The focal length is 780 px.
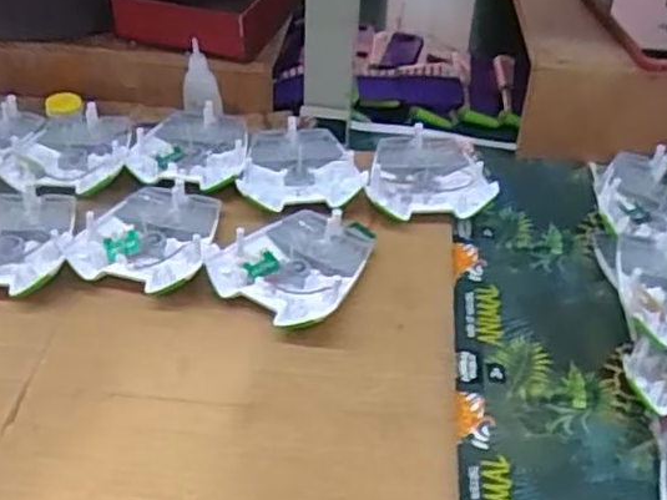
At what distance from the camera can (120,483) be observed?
442 mm

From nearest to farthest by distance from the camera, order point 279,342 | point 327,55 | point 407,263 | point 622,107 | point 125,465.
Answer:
point 125,465 → point 279,342 → point 407,263 → point 622,107 → point 327,55

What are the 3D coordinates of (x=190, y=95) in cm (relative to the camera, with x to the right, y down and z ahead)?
(-12.6, -13.6, 68.9)

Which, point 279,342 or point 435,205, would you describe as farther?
point 435,205

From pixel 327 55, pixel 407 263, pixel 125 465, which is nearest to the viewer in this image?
pixel 125 465

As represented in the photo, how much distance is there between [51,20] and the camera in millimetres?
681

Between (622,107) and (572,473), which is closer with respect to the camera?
(572,473)

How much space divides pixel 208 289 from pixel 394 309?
12.8 centimetres

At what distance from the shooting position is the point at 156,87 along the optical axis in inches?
27.82

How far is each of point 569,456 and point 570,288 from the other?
14.6cm

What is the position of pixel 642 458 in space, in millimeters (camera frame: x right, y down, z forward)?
(185, 125, 469)

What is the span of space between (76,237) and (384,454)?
26.0cm

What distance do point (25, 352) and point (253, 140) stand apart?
25.3 centimetres

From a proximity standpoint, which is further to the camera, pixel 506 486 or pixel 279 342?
pixel 279 342

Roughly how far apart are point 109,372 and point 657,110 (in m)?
0.482

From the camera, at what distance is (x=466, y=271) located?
58.1 centimetres

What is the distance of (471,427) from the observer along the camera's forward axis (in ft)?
1.587

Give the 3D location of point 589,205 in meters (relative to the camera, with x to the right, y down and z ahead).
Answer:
(0.211, -0.037, 0.642)

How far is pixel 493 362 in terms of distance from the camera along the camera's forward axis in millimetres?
518

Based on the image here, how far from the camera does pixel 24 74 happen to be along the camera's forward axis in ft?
2.329

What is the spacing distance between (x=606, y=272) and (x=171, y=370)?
0.323 m

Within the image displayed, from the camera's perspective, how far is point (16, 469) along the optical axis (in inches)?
17.56

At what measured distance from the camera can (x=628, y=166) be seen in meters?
0.619
